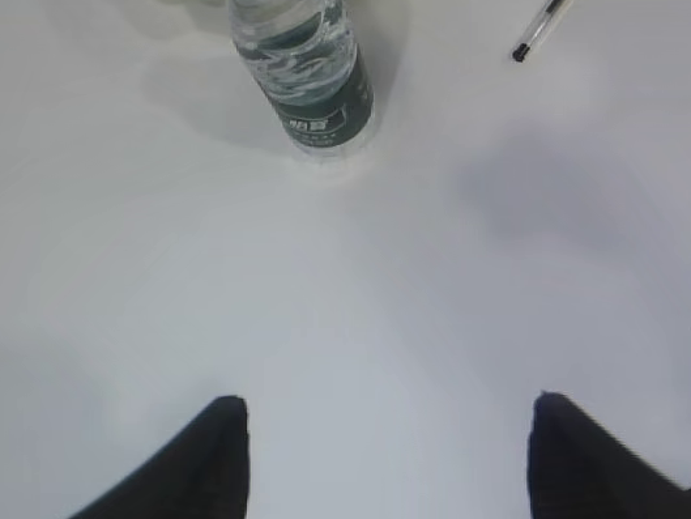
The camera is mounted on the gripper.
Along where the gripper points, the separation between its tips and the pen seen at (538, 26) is 35.0 centimetres.
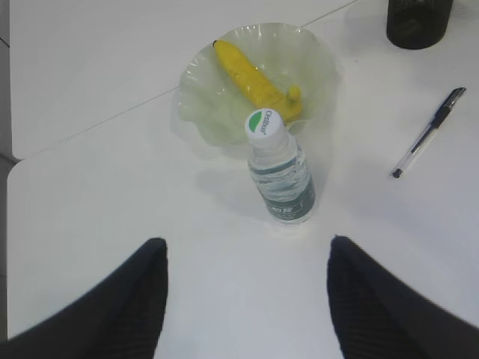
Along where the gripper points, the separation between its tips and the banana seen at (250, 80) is 42.5 centimetres.
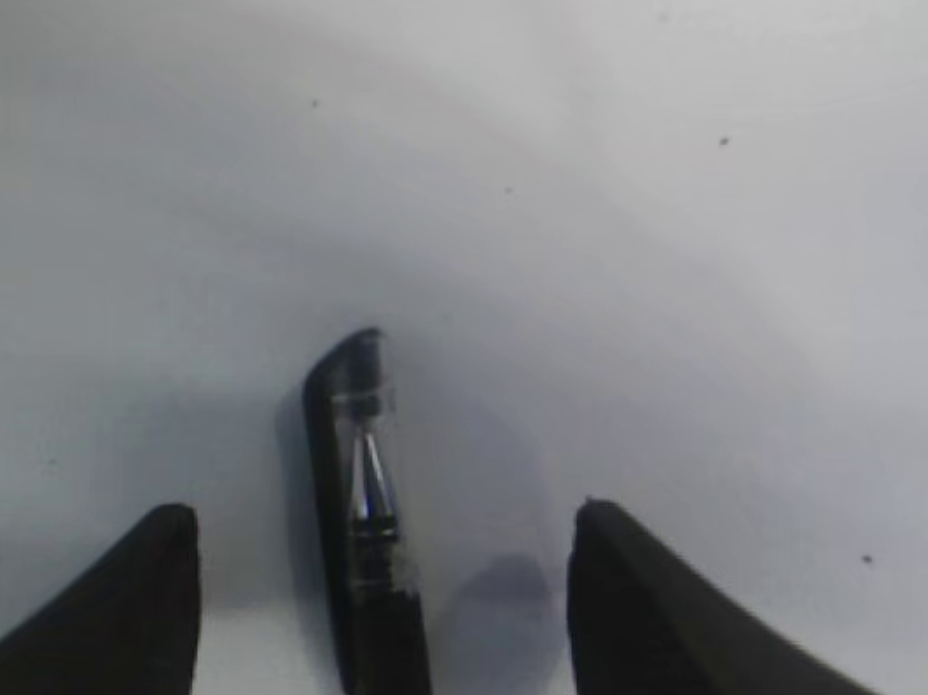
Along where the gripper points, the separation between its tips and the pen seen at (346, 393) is 0.9 centimetres.
